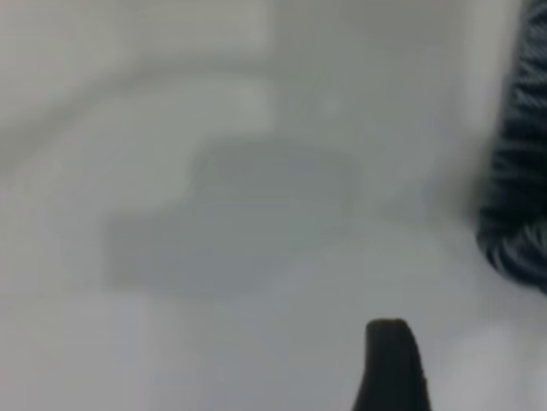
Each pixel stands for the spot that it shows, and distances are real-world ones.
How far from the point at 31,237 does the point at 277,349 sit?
0.346 feet

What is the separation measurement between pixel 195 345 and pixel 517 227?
0.436 feet

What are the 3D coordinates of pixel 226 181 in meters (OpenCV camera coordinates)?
(-0.018, -0.009, 0.280)

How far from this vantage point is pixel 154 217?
283 mm

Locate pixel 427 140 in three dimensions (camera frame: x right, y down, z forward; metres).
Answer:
(0.060, -0.025, 0.278)

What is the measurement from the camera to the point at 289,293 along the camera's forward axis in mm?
287

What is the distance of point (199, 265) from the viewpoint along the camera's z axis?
0.937 ft

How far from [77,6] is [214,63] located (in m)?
0.054

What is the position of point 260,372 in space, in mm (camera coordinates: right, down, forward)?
(-5, 68, 292)

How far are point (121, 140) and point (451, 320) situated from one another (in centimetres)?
14.8

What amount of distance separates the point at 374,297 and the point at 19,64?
0.532ft

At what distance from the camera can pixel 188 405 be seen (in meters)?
0.294

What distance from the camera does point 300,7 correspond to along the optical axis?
27.0 cm

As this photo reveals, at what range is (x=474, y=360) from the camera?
0.956 ft

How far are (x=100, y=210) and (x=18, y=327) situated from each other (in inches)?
2.27

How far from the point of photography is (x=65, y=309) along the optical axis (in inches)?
11.34

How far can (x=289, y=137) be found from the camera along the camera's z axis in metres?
0.278

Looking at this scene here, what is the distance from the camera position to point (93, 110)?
276mm
